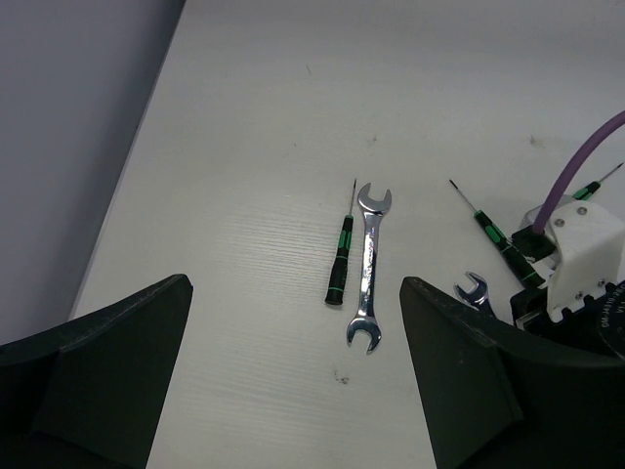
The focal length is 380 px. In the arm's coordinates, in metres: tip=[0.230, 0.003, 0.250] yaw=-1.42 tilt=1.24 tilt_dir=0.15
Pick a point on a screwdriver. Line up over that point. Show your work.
Screwdriver: pixel (339, 258)
Going straight down, the gripper lands at: (306, 344)
Gap right in the image ≈ 0.033 m
Gap up in the image ≈ 0.085 m
Image right, in the arm's axes = (cos(yaw), sin(yaw)) = (cos(-1.42), sin(-1.42)) = (0.150, -0.989)
Image up, in the arm's axes = (-sin(yaw), cos(yaw)) = (0.989, 0.150)
Move = gap right × image right + gap up × image up = 0.033 × (0.150, -0.989) + 0.085 × (0.989, 0.150) = (0.089, -0.020) m
Goal = tip + move = (0.230, 0.003) + (0.089, -0.020) = (0.319, -0.017) m
Distance to move = √(0.089² + (-0.020)²) = 0.091 m
Lined up before moving (within 0.02 m)? 0.091 ≥ 0.02, so no
